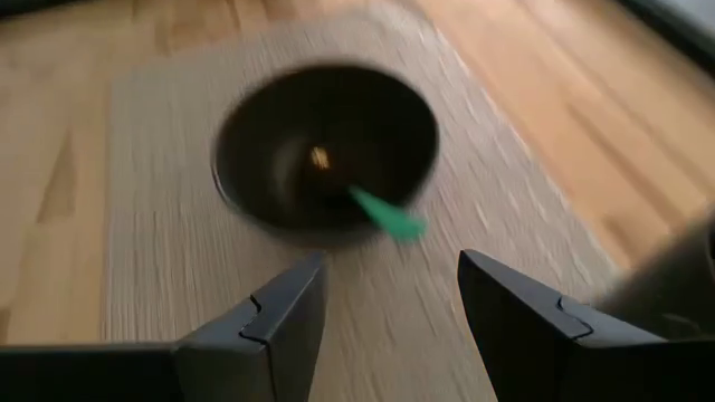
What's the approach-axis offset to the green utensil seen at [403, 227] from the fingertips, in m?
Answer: 0.092 m.
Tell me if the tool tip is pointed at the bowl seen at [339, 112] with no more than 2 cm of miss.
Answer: No.
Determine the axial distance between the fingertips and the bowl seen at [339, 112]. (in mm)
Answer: 199 mm.
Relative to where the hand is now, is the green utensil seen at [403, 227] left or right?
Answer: Right.
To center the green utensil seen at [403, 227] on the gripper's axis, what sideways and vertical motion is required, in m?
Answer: Right: 0.011 m / down: 0.030 m.
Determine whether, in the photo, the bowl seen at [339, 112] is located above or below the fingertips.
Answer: Above.
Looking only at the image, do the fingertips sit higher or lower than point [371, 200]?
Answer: Lower.
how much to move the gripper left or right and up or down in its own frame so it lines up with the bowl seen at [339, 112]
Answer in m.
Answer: Left: 0.031 m / up: 0.021 m.
